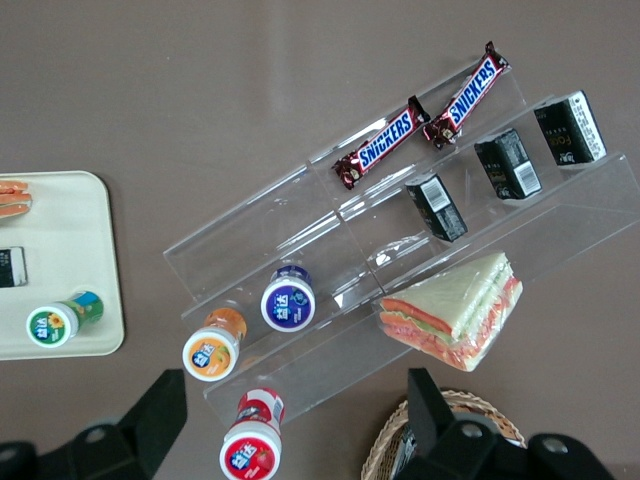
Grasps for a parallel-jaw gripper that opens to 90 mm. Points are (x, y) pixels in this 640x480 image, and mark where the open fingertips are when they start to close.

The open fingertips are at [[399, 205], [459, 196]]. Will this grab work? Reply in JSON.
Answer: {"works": true}

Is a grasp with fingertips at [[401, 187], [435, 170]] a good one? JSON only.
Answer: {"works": true}

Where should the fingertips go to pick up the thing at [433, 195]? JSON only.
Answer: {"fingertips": [[416, 221], [454, 198]]}

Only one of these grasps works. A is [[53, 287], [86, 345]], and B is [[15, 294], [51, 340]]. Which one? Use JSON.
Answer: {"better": "A", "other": "slips"}

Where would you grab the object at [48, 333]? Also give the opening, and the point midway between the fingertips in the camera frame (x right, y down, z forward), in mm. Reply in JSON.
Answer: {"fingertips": [[48, 295], [79, 343]], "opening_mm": 75, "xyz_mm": [-344, 105, 505]}

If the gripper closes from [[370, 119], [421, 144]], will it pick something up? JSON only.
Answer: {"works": true}

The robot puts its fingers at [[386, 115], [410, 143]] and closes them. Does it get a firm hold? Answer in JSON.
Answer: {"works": true}

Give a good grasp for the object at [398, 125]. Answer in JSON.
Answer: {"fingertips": [[382, 120], [402, 147]]}

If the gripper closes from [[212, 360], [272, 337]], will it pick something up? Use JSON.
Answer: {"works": false, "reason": "finger_hits_object"}

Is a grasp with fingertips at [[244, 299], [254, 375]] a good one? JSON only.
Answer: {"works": false, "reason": "slips"}

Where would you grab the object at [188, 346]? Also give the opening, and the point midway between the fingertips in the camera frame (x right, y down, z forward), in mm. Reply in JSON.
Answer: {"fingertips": [[187, 326], [246, 361]], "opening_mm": 76, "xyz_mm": [-118, 114, 424]}

